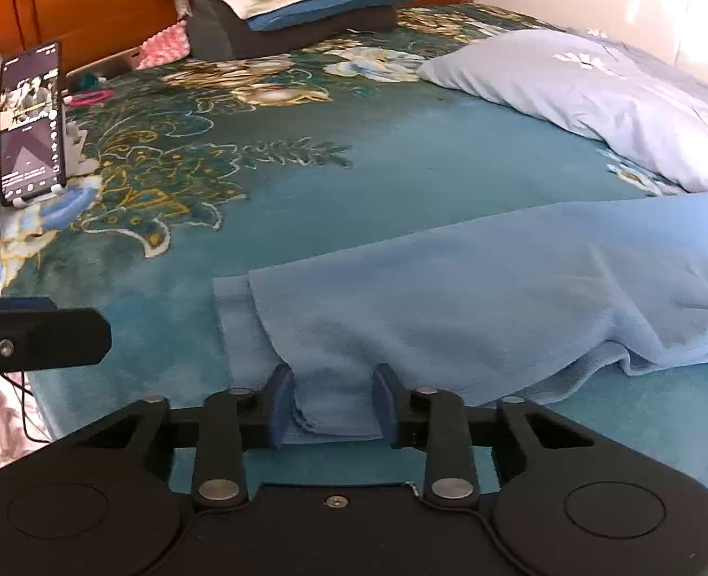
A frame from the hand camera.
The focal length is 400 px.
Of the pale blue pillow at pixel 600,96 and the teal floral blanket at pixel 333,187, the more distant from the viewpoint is the pale blue pillow.
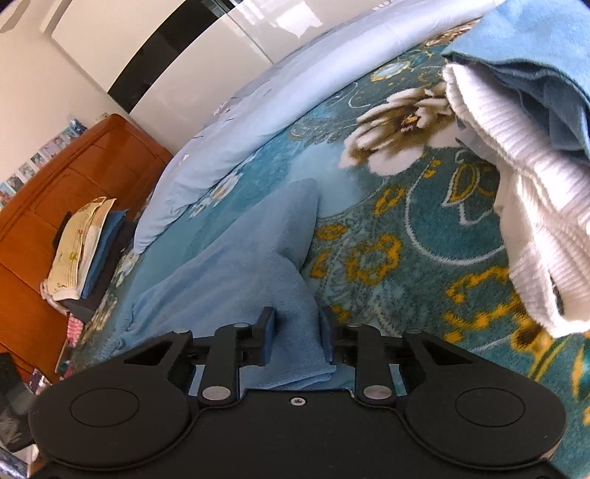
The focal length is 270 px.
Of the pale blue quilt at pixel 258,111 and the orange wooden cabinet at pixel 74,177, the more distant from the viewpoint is the orange wooden cabinet.
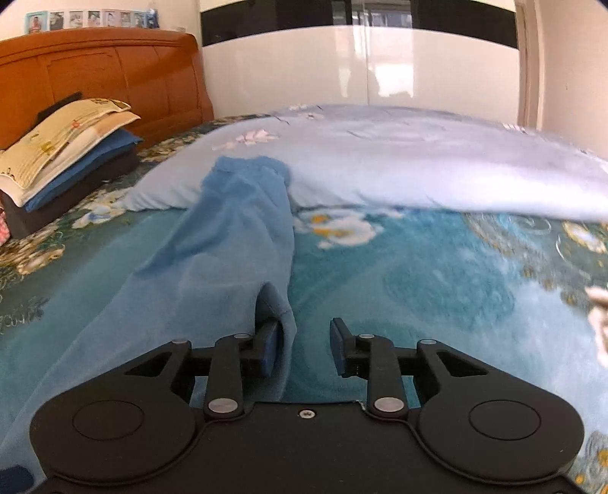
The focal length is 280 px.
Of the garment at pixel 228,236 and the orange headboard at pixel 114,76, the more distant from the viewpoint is the orange headboard.
